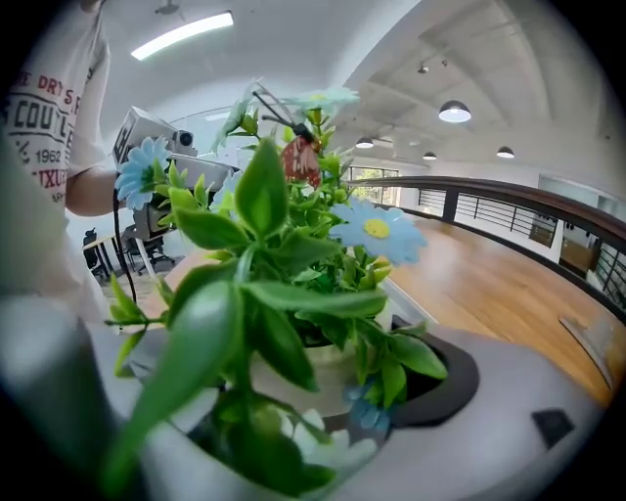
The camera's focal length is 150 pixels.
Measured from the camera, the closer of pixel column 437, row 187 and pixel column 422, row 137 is pixel column 437, row 187.
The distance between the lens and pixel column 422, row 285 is twenty-two centimetres.
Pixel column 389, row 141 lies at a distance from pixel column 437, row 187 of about four hundred ninety-three centimetres.
